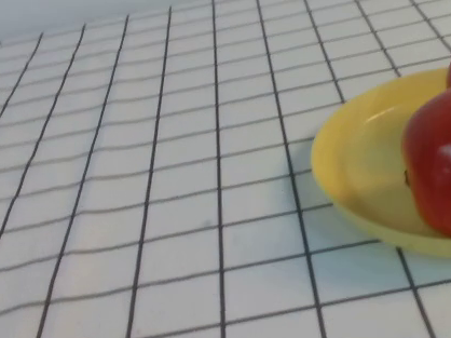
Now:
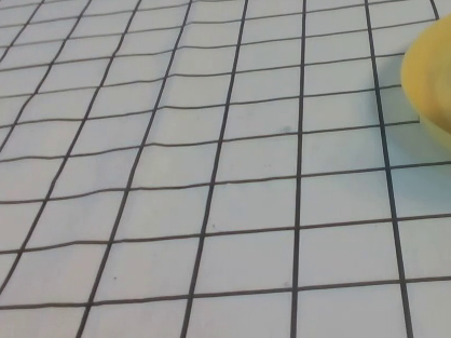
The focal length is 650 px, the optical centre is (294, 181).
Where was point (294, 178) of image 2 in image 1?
[217, 273]
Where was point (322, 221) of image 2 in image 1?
[248, 315]
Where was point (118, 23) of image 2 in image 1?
[32, 130]
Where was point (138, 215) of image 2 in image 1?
[60, 328]
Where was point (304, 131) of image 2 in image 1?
[224, 223]
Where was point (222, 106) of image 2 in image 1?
[142, 205]
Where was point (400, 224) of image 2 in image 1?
[324, 309]
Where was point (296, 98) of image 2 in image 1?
[214, 191]
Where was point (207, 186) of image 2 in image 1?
[130, 290]
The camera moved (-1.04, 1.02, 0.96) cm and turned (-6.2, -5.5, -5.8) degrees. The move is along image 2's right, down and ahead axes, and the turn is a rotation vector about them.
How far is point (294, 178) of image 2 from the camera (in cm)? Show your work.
Match in image 1: (217, 273)
Lens distortion: small
Without the rotation = (217, 273) rotated by (6.2, 5.5, 5.8) degrees = (275, 197)
Parallax in x = 275 - 294 = -19 px
Pixels from centre = 275 - 294 = -19 px
Depth = (focal length * move right - pixels from centre * move ahead) / parallax = (650 * (-1.04) - (-19) * 0.96) / (-19) = (-676 - (-18.24)) / (-19) = -657.76 / (-19) = 34.6 cm
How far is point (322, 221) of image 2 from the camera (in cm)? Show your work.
Match in image 1: (248, 315)
Lens distortion: small
Without the rotation = (248, 315) rotated by (6.2, 5.5, 5.8) degrees = (301, 241)
Parallax in x = 301 - 322 = -21 px
Pixels from centre = 301 - 294 = 7 px
Depth = (focal length * move right - pixels from centre * move ahead) / parallax = (650 * (-1.04) - 7 * 0.96) / (-21) = (-676 - 6.72) / (-21) = -682.72 / (-21) = 32.5 cm
